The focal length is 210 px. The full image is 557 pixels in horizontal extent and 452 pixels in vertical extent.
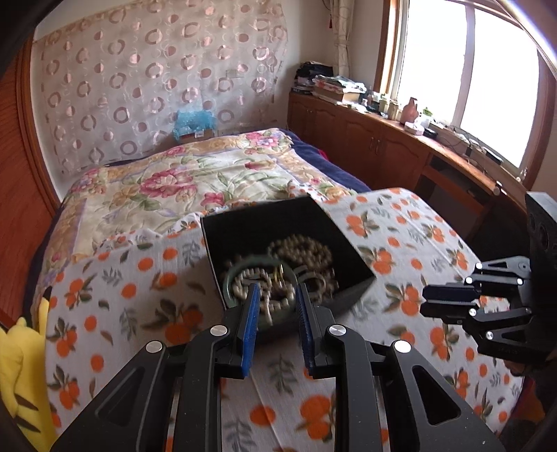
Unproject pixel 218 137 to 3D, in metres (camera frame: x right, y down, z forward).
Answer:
(-0.365, -0.604, 1.164)

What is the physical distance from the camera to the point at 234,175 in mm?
923

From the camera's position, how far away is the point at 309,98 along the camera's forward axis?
162.5 cm

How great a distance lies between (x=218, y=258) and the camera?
0.716 ft

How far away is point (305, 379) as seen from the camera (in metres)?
0.16

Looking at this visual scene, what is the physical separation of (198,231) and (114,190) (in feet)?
3.02

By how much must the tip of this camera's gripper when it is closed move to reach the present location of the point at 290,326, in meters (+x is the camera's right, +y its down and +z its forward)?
(0.009, 0.034, 0.024)

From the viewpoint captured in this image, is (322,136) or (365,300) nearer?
(365,300)

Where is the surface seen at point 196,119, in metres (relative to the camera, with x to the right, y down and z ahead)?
(-0.709, -1.017, 1.559)

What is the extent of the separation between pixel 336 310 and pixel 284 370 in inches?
2.81

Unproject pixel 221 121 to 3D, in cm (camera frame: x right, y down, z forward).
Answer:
(-52.2, -106.5, 171.4)

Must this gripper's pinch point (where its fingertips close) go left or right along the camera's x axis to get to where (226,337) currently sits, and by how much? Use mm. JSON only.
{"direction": "left", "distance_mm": 20}

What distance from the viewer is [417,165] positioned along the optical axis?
105.2 centimetres

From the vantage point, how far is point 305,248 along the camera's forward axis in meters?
0.23

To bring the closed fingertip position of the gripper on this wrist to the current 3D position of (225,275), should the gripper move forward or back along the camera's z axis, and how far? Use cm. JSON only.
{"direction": "forward", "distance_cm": 6.8}

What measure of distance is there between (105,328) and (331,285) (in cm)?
24.5

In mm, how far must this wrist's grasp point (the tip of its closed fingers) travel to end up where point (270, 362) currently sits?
84

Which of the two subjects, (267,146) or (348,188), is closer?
(348,188)

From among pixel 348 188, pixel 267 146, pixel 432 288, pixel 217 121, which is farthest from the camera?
pixel 217 121

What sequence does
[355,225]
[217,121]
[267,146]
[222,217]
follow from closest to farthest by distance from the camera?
[222,217], [355,225], [267,146], [217,121]

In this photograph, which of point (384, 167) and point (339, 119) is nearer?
point (384, 167)

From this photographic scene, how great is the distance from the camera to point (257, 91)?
1654 mm

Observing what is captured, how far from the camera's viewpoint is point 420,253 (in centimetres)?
27.3

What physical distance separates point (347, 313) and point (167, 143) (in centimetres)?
197.1

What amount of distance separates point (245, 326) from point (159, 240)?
22.1 centimetres

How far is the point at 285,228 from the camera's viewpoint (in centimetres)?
25.1

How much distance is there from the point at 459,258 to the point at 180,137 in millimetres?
1862
